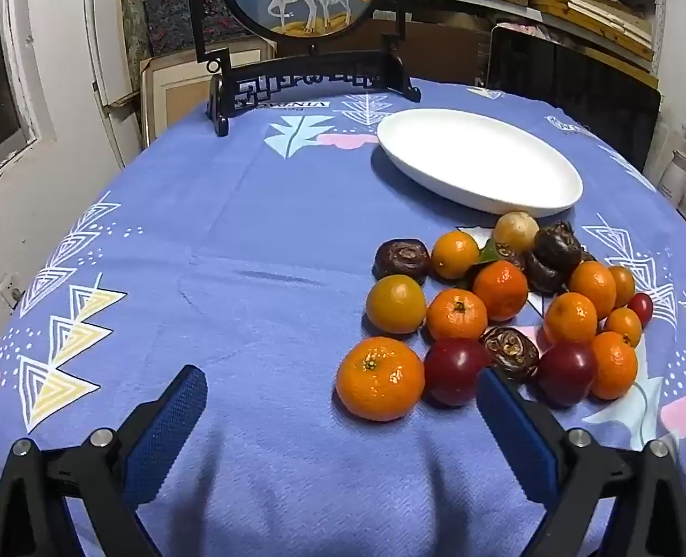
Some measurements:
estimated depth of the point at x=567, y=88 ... 97.4 centimetres
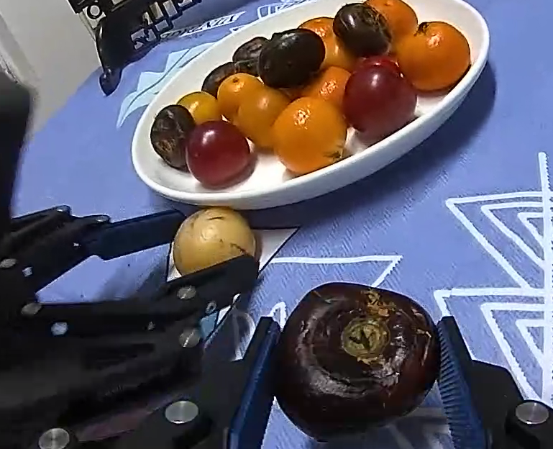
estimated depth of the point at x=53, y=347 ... 12.4 centimetres
